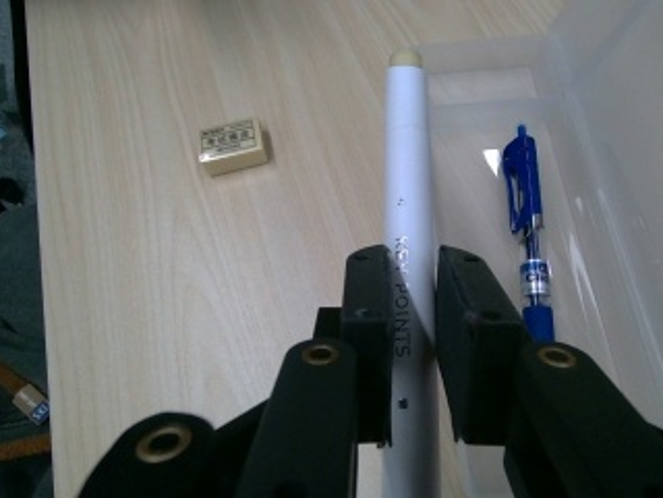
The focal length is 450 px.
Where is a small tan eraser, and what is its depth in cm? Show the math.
Pixel: (233, 146)
Edges: (200, 155), (264, 139)
Apparent size = √((264 - 200)² + (155 - 139)²) = 66 px
Real size ≈ 3.3 cm
Distance from the camera = focal length · real size / apparent size = 450 · 3.3 / 66 = 22.5 cm
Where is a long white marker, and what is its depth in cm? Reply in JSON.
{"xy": [411, 476], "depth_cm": 7.6}
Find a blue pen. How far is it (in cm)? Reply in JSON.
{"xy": [521, 150], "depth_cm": 21.5}
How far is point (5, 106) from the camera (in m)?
1.11
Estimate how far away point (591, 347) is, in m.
0.19
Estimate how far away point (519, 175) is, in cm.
21.0
